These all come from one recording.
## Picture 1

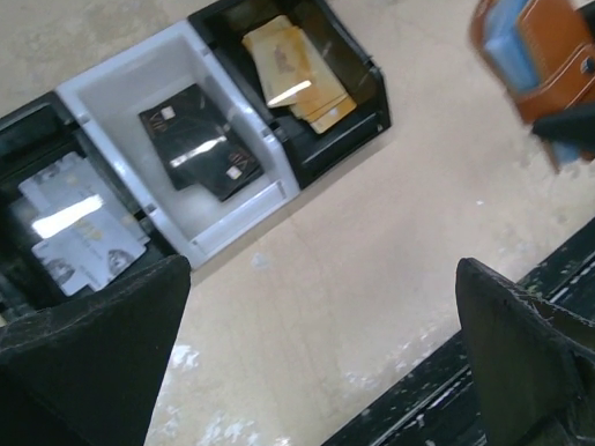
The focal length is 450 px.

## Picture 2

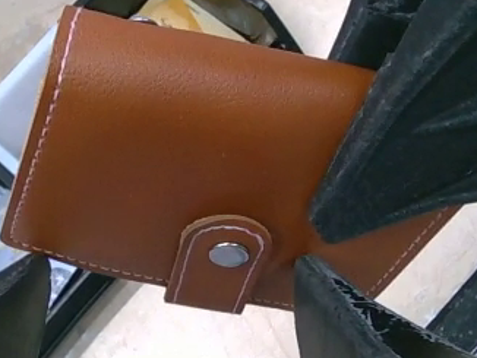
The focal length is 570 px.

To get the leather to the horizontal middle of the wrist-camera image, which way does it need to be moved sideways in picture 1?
left
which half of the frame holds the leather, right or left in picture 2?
left
